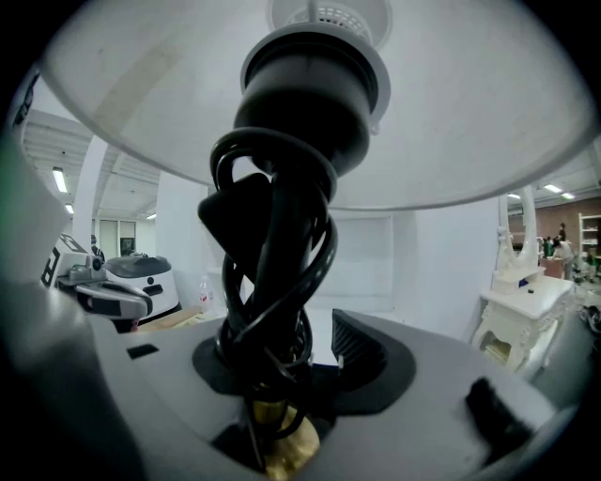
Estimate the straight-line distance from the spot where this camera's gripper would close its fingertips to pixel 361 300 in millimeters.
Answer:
741

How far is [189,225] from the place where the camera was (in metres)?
1.022

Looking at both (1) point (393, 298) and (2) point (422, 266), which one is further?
(1) point (393, 298)

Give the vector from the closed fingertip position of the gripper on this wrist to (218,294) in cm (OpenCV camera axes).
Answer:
(-46.0, 25.6, 59.3)

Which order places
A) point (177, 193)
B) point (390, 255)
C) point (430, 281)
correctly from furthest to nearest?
point (177, 193) → point (390, 255) → point (430, 281)

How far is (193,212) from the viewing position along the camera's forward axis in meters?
1.005

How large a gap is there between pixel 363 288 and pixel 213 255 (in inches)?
33.94

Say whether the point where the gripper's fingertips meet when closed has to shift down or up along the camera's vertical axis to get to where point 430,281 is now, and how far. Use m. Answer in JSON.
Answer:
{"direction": "down", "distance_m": 0.107}

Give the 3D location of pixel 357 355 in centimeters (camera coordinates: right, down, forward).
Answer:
(3.5, 7.3, 7.1)

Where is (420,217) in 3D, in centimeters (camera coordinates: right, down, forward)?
(44.0, -8.2, 43.4)

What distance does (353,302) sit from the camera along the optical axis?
71.6cm

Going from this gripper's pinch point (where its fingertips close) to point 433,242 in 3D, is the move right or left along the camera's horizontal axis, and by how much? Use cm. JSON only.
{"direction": "right", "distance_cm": 50.5}

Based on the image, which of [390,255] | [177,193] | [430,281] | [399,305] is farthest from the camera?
[177,193]

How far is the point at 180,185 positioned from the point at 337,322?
5.476 feet

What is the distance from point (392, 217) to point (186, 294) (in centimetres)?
169.4

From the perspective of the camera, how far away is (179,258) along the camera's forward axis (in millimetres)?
1064

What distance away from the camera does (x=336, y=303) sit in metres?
0.734

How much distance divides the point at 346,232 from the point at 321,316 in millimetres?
460

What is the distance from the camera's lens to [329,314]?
2.256 feet

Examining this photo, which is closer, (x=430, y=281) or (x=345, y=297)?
(x=430, y=281)

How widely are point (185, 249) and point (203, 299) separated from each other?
0.704 meters

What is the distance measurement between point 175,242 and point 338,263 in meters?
1.454

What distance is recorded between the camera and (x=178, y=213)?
1077 millimetres

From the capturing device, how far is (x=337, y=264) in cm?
75.2

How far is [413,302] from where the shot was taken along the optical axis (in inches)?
17.72

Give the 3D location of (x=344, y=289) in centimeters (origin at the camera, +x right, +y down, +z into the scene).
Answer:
(23.4, 27.8, 74.0)

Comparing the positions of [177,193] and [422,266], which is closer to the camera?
[422,266]
